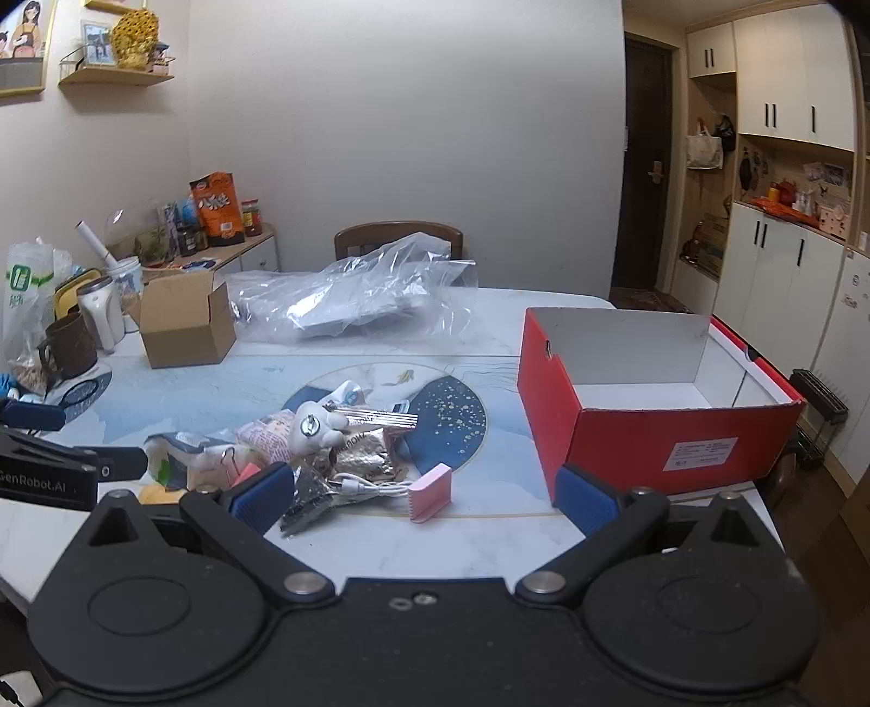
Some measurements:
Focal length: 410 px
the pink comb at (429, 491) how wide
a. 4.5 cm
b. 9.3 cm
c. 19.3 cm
a
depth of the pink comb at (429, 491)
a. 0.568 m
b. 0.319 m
b
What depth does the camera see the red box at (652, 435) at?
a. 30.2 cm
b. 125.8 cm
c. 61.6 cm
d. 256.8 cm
a
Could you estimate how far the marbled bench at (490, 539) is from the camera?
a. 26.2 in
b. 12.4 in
b
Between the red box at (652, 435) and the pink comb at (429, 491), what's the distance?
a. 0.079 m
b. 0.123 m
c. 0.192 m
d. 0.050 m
c
